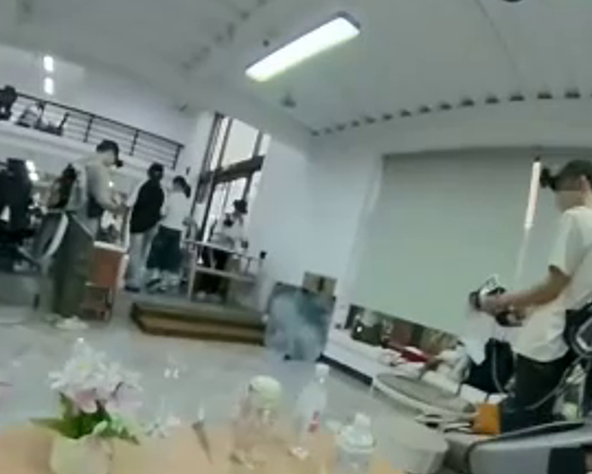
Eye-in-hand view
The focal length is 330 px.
how far away is point [397, 132] from the camera in this shot
Report lengths in meters. Leave out the unit.
3.81
how far away is point [529, 181] from the camera in this shot
Report lengths in meters. Leave out the unit.
2.86
how far away is point [69, 202] from the camera in this shot
Report lengths in meters. Leave out the unit.
2.39
how far away is point [498, 115] from the camera in this shot
Report lengths in meters. Leave out the unit.
2.95
